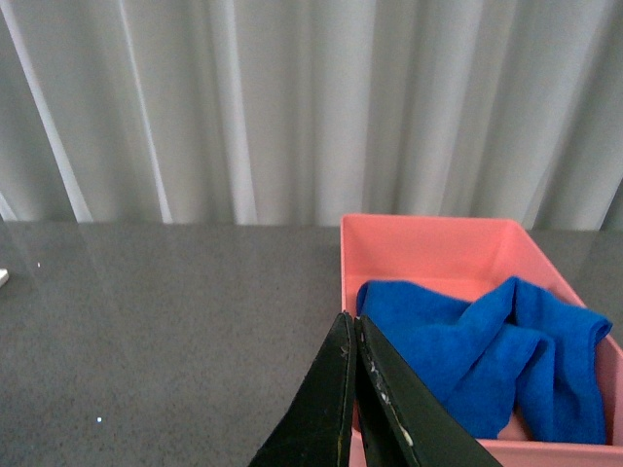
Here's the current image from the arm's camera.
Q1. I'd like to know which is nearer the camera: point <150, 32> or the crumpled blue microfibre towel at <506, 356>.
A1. crumpled blue microfibre towel at <506, 356>

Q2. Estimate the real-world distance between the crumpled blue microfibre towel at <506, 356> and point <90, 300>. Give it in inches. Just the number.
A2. 21.2

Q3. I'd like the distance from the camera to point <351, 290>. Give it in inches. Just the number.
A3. 22.3

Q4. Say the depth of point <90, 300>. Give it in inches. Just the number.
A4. 21.7

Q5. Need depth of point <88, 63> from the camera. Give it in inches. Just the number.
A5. 24.1

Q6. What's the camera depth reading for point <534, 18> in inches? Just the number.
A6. 22.0

